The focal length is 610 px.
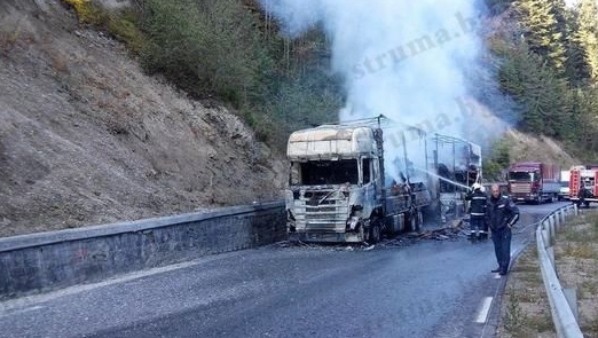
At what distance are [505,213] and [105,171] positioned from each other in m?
9.99

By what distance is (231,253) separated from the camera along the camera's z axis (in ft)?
50.5

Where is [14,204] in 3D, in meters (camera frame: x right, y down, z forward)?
(-5.68, 0.71, 12.46)

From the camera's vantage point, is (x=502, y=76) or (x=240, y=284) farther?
(x=502, y=76)

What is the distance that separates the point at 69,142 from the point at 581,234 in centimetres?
1494

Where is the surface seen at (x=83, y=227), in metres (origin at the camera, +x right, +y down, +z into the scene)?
(-4.34, 1.18, 12.51)

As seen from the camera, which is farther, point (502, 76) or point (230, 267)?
point (502, 76)

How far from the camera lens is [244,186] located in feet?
69.3

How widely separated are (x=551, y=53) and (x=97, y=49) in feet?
176

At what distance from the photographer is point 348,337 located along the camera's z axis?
6.66 metres

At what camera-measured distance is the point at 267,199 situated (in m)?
21.6

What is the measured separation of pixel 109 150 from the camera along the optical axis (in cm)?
1701

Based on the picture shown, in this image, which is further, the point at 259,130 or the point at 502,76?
the point at 502,76

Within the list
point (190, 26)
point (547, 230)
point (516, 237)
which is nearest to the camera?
point (547, 230)

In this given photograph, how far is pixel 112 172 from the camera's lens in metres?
16.1

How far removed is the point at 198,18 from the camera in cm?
2319

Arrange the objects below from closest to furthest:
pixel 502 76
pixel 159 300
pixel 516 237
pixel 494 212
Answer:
pixel 159 300
pixel 494 212
pixel 516 237
pixel 502 76

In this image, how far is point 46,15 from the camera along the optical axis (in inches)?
834

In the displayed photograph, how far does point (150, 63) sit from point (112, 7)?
471cm

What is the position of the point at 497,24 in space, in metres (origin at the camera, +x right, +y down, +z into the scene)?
(15.98, -11.61, 49.07)

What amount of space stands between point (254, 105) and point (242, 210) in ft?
36.6

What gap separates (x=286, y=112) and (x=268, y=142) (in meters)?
3.11

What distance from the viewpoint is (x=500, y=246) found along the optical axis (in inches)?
423
